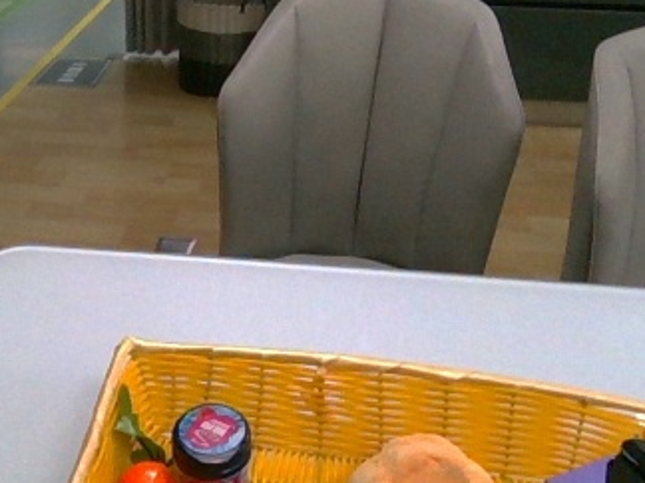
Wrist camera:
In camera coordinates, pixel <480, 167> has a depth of 107.5 cm.
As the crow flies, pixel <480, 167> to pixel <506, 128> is 5.9 cm.
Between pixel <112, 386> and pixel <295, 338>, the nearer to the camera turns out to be pixel <112, 386>.
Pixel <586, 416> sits 56.2 cm from the camera.
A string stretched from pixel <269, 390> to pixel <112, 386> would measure 11.2 cm.
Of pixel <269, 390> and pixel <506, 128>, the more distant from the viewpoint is pixel <506, 128>.
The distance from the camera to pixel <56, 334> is 68.8 cm.
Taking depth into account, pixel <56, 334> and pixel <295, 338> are 21.5 cm apart.
